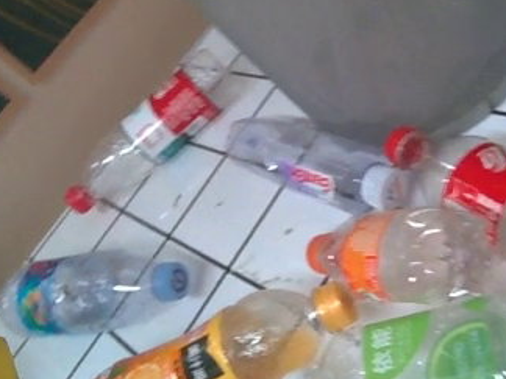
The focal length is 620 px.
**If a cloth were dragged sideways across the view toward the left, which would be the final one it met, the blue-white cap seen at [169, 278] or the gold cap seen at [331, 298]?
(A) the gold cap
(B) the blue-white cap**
B

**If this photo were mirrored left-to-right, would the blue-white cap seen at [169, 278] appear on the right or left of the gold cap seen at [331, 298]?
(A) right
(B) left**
A

